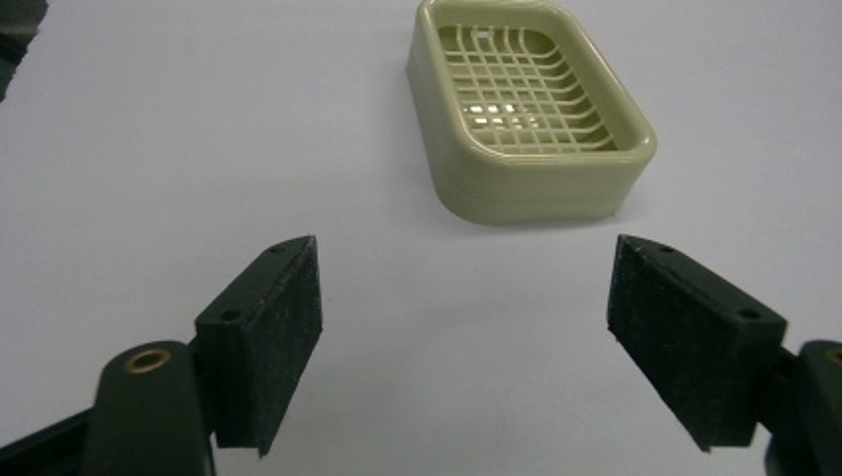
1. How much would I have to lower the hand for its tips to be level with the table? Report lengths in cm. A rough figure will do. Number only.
4
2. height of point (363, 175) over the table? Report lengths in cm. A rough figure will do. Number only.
0
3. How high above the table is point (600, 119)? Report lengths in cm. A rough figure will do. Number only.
2
